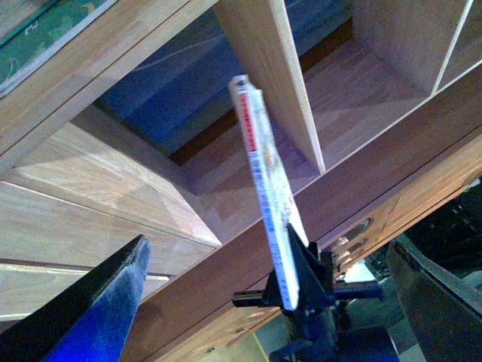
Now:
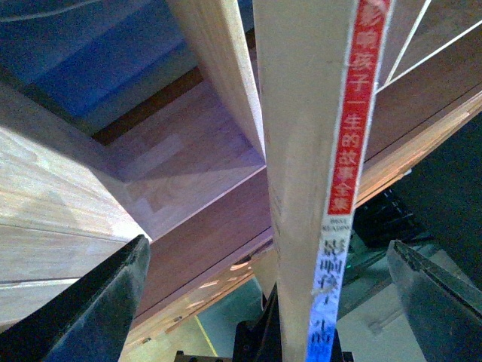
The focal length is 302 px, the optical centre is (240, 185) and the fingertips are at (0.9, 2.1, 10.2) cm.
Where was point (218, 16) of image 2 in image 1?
[278, 49]
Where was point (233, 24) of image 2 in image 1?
[289, 52]
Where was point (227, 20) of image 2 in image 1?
[284, 50]
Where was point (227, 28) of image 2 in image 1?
[285, 56]
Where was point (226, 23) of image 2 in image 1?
[284, 52]
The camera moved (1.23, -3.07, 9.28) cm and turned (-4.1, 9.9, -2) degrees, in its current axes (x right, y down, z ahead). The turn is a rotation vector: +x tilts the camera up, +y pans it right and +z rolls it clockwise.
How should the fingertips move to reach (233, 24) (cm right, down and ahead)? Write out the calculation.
Same point in image 1: (289, 52)
Lens distortion: too large to triangulate
Depth by eye ≈ 28.0 cm
Right of the camera = (x − centre x) × depth / focal length = (233 − 240) × 28.0 / 302 = -0.6 cm
Down from the camera = (y − centre y) × depth / focal length = (24 − 185) × 28.0 / 302 = -14.9 cm
From the fingertips = (right, down, depth) − fingertips = (-0.6, -14.9, 28.0) − (0.9, 2.1, 10.2) = (-1.5, -17.0, 17.8) cm
Would the fingertips close on that exact spot? no
